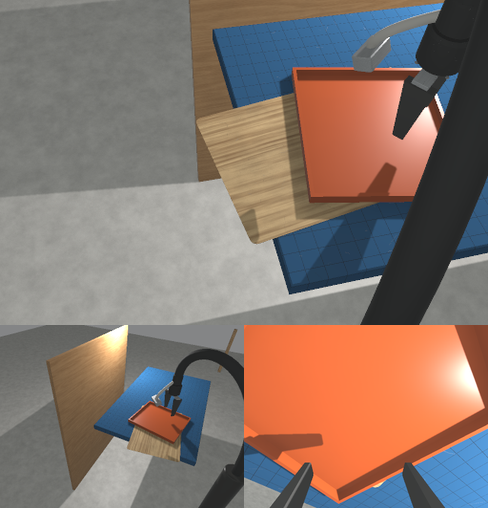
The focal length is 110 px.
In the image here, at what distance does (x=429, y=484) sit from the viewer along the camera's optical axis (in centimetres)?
19.5

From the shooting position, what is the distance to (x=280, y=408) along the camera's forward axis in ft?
0.391

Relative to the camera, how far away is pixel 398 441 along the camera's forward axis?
0.483ft

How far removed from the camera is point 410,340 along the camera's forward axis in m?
0.098

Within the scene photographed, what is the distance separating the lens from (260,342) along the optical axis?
0.300 feet

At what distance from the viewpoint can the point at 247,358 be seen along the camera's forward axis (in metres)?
0.096

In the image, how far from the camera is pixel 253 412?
119 millimetres

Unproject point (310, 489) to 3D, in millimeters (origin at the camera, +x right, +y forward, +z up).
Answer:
(-97, 189, -128)

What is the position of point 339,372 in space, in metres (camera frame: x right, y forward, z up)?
(-0.027, 0.106, 0.045)

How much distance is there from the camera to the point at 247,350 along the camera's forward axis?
9.3 cm

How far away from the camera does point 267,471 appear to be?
6.53 inches

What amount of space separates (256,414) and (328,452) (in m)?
0.098

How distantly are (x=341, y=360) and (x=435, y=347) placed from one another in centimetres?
9.0

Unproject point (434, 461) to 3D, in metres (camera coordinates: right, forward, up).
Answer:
(0.103, 0.172, -0.068)

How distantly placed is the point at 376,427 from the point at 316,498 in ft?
0.604

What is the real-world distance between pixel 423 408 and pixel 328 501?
0.231 metres
